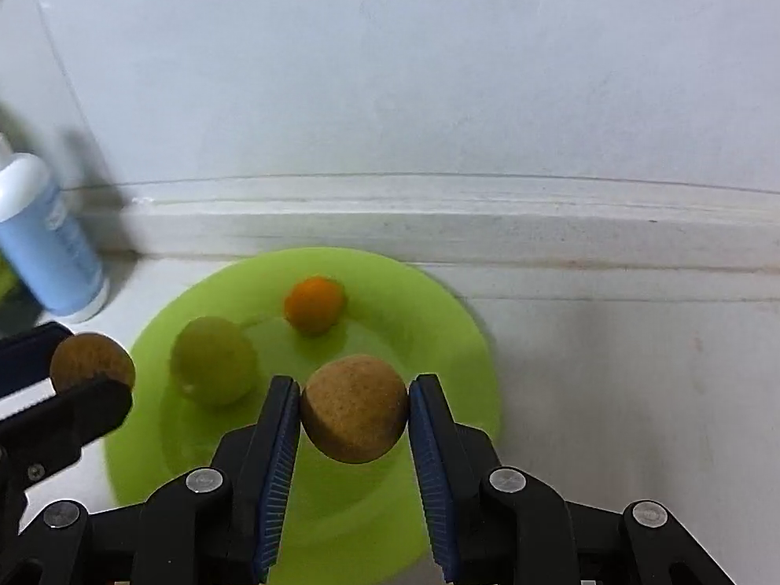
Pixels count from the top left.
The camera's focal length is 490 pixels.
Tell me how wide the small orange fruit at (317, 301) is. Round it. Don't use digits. three centimetres
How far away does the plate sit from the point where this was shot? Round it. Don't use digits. twenty-one centimetres
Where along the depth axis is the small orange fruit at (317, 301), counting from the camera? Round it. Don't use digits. twenty-eight centimetres
